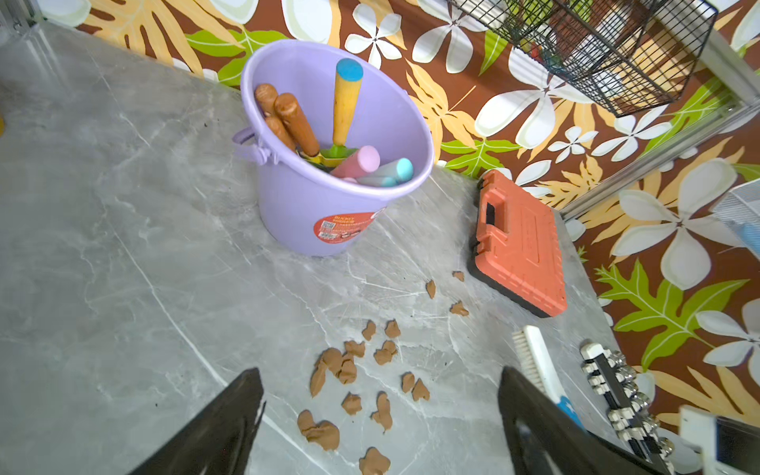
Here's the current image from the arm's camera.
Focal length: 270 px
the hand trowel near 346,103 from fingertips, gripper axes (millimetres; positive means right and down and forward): [-32, -77, 235]
